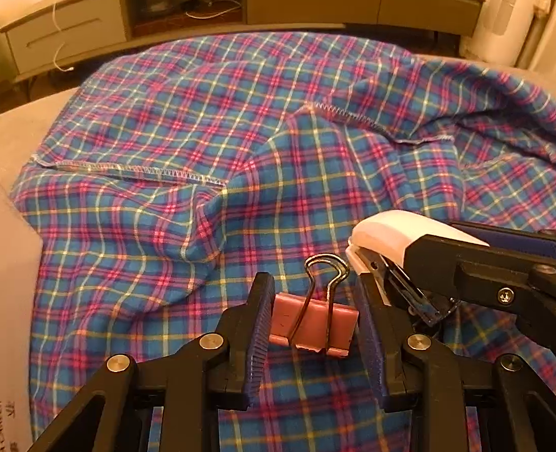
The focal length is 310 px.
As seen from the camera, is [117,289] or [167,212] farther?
[167,212]

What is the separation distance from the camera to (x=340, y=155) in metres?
0.17

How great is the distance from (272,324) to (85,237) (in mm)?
127

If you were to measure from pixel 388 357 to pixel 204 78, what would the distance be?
229 mm

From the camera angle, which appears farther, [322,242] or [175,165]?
[175,165]

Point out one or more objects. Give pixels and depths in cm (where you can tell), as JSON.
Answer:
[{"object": "pink binder clip", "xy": [311, 324], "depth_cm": 11.4}, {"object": "low TV cabinet", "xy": [240, 0]}, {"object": "stapler", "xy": [397, 232], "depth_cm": 10.9}, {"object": "plaid cloth", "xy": [265, 148], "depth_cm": 16.0}]

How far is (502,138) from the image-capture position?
0.21 meters

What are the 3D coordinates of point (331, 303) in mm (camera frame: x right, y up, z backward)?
(19, -29, -113)

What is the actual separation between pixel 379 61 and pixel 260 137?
12.3cm

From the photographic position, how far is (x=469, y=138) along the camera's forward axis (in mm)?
214

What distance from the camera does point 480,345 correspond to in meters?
0.12

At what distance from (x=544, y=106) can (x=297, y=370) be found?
0.869ft

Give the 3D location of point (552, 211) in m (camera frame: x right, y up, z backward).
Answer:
(0.207, 0.007, -0.172)

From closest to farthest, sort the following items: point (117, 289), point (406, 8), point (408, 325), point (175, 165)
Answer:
point (408, 325), point (117, 289), point (175, 165), point (406, 8)

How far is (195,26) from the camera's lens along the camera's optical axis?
105.7 centimetres

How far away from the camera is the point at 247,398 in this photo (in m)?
0.07

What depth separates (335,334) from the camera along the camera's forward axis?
4.40 inches

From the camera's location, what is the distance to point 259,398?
0.12 meters
